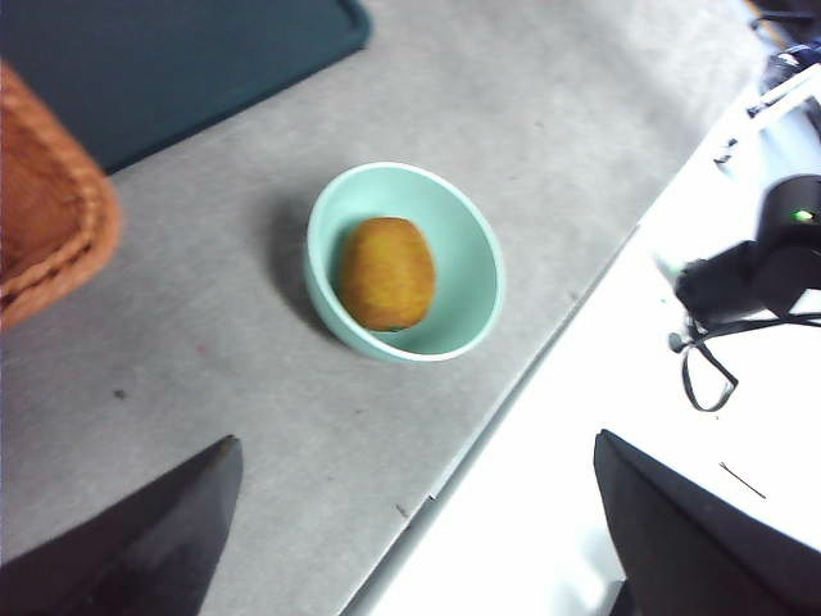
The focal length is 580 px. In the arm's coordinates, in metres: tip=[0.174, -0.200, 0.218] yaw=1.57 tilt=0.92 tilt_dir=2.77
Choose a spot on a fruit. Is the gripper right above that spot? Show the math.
Fruit: pixel (385, 273)
Where the gripper would land: (248, 540)
Gap right in the picture ~ 0.048 m
Gap up in the picture ~ 0.137 m
Picture right, in the arm's axes = (cos(yaw), sin(yaw)) = (cos(1.57), sin(1.57)) = (0.001, 1.000)
Picture up, in the arm's axes = (-sin(yaw), cos(yaw)) = (-1.000, 0.001)
Move = gap right * picture right + gap up * picture up = 0.048 * (0.001, 1.000) + 0.137 * (-1.000, 0.001) = (-0.137, 0.048) m
New position = tip + move = (0.174, -0.200) + (-0.137, 0.048) = (0.037, -0.152) m
Length of the move = sqrt((-0.137)**2 + 0.048**2) = 0.145 m
Lined up (within 0.02 m)? 0.145 >= 0.02, so no
